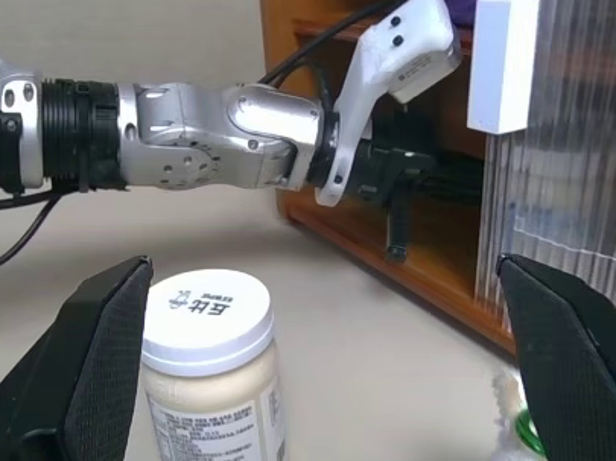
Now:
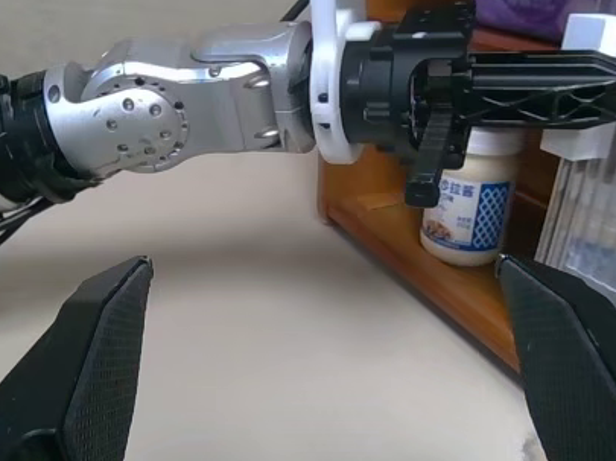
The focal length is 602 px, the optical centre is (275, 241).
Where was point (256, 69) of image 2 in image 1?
moved
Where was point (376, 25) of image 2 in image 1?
moved
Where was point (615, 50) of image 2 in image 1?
[521, 29]
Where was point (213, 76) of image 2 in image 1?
moved
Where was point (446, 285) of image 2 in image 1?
[404, 264]
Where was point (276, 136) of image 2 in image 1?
moved
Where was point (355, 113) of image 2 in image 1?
moved
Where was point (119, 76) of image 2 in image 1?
moved
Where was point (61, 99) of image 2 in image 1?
moved
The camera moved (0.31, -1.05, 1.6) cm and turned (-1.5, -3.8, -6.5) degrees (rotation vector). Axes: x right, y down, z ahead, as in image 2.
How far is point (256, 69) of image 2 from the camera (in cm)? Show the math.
In image 1: it moved, so can't triangulate
Depth: about 25.1 cm
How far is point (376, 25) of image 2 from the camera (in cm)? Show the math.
In image 1: it moved, so can't triangulate
Depth: about 23.6 cm
